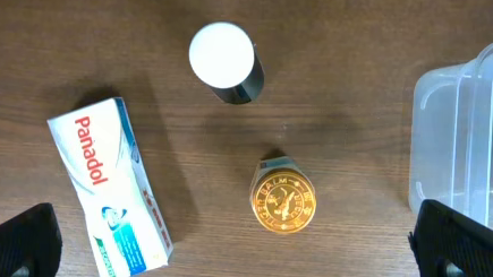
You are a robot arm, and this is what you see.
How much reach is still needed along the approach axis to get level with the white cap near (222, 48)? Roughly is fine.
9 cm
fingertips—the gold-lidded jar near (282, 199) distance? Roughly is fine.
14 cm
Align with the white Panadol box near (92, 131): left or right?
left
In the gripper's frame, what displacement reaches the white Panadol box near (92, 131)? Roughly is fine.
10 cm to the left / 6 cm down / 14 cm forward
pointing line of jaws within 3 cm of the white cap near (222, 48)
yes
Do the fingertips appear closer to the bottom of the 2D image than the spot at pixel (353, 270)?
no
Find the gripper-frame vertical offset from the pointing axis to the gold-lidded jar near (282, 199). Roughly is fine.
9 cm down
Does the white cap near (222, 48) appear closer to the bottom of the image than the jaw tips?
no
